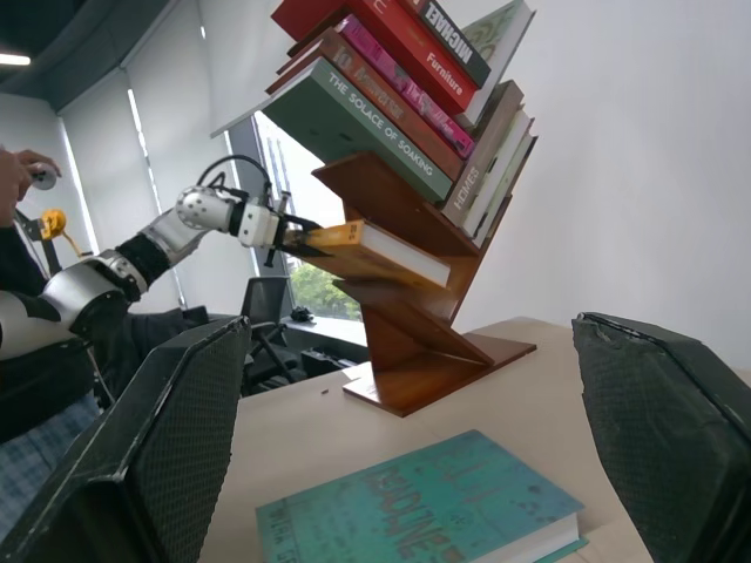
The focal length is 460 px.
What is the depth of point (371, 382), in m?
0.715
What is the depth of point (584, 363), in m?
0.096
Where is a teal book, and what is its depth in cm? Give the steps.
Location: (454, 501)
Edges: (290, 496), (570, 496)
Apparent span = 570 - 290 = 280 px
Physical span ≈ 24.3 cm
Depth = focal length · physical span / apparent span = 460 · 24.3 / 280 = 39.9 cm
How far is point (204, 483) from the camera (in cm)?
7.4
